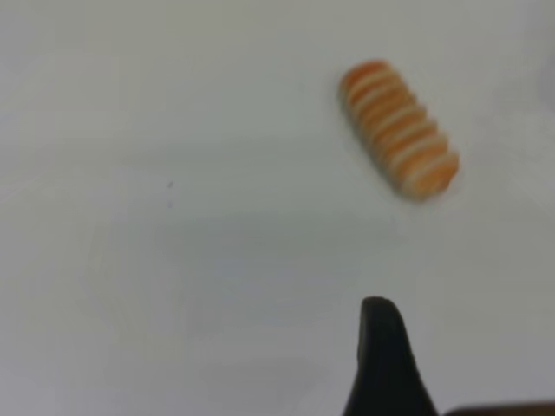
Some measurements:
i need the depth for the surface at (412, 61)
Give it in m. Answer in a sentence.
Relative to the camera, the surface at (412, 61) sits at a depth of 0.530 metres.
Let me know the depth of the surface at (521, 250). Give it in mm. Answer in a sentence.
From the viewpoint of this photo, the surface at (521, 250) is 431 millimetres away.
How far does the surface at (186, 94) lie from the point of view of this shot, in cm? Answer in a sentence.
Looking through the camera, the surface at (186, 94) is about 50.9 centimetres away.
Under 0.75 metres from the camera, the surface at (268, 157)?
Yes
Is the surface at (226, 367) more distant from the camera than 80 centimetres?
No
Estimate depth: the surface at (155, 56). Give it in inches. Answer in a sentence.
The surface at (155, 56) has a depth from the camera of 20.9 inches.
